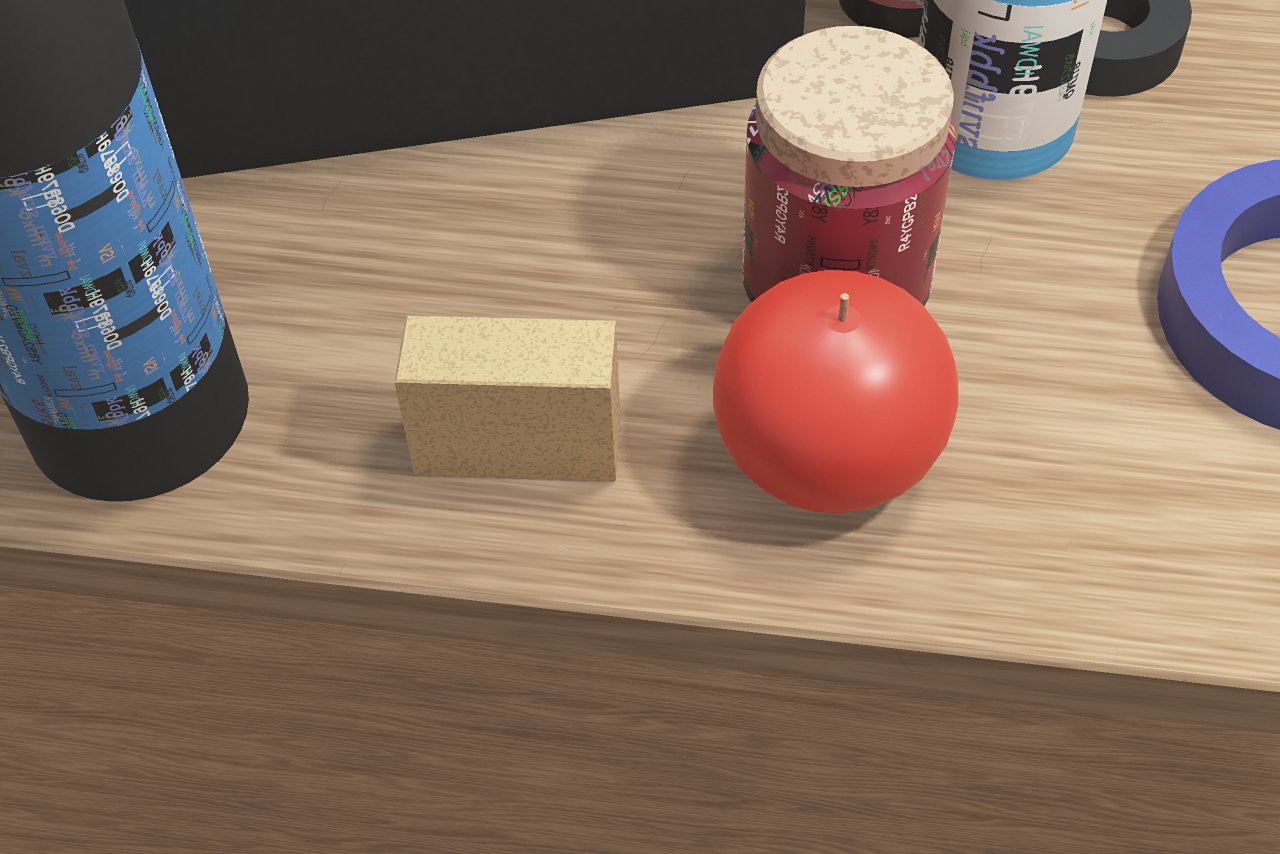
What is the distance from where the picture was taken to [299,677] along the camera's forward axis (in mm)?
1467

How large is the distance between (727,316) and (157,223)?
207 mm

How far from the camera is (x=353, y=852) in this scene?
1.374m

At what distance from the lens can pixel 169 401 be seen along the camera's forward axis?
1.846ft

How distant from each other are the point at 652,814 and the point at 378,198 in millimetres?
822

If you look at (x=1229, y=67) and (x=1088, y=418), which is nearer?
(x=1088, y=418)

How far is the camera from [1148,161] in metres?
0.674

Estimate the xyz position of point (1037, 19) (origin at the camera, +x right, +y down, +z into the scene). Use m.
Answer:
(0.136, -0.139, 0.608)

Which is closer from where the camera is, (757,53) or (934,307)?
(934,307)

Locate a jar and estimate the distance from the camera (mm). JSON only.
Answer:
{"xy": [847, 161], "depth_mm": 549}

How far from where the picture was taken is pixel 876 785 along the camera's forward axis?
4.586 feet

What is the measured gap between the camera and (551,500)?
587mm

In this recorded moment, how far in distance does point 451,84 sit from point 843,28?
0.161 m

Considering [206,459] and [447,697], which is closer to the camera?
[206,459]

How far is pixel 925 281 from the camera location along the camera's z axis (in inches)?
24.05

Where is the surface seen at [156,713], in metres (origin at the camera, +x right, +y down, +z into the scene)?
(-0.394, 0.233, 1.450)

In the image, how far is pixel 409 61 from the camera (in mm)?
654

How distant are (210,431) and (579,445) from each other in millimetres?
123
